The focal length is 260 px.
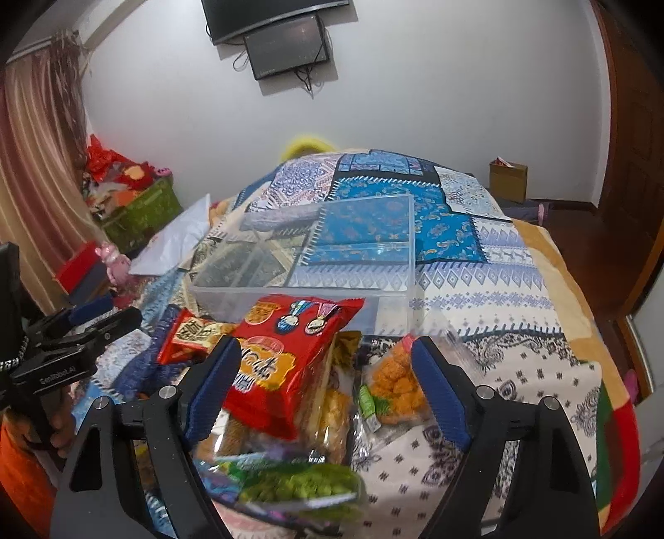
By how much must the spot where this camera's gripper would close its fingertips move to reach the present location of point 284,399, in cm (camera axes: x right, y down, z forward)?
(-2.4, 3.3, 0.2)

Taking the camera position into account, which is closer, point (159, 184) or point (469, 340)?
point (469, 340)

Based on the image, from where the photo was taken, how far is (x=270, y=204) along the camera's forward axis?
1.711ft

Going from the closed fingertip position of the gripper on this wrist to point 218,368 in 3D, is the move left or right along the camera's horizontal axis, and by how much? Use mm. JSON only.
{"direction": "left", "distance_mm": 41}

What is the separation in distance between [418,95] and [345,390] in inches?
54.09

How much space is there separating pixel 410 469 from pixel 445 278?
215 mm

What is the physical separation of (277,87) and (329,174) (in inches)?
38.16

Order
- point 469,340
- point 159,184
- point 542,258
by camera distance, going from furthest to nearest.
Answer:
point 159,184 > point 542,258 > point 469,340

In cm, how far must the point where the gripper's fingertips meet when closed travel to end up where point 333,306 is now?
5.4

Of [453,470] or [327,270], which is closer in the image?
[453,470]

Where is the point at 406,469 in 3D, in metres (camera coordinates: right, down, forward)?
(0.060, 0.142, 0.141)

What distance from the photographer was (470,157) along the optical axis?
1.173 meters

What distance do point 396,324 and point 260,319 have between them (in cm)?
12.3

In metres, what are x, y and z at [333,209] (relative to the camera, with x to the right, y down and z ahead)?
(0.012, -0.091, 0.346)

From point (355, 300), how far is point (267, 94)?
138.1 centimetres

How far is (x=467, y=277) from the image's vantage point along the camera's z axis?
27.1 centimetres

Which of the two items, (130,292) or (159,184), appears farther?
(159,184)

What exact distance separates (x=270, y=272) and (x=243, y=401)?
257mm

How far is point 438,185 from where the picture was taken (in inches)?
18.47

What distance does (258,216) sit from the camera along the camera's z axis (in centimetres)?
47.9

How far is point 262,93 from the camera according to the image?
109.9 centimetres

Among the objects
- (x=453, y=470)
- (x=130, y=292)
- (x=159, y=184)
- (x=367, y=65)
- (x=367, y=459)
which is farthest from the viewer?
(x=159, y=184)

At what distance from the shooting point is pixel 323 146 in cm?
127.1

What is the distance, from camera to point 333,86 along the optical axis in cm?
104.7

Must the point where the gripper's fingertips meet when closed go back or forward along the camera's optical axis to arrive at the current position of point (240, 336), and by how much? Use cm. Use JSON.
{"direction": "forward", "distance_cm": 5.4}

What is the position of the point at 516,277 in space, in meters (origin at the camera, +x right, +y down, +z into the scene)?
(0.235, 0.003, 0.250)

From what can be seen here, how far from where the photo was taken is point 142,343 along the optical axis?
0.372 m
